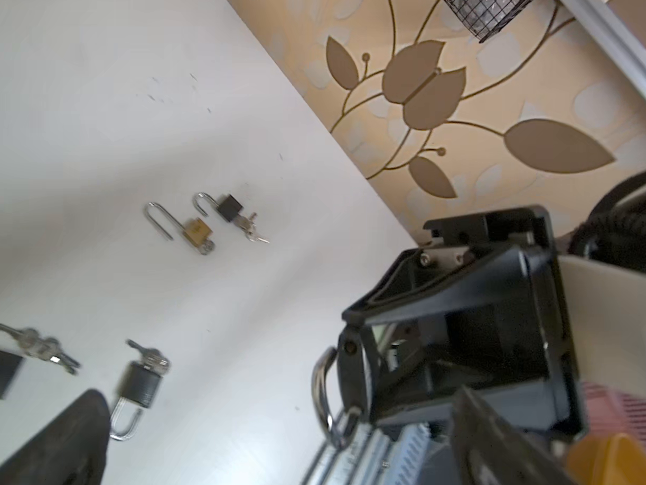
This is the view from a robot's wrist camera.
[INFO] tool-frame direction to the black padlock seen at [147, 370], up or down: down
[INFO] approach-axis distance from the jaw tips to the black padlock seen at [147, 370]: 185mm
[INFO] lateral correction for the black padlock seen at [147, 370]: left
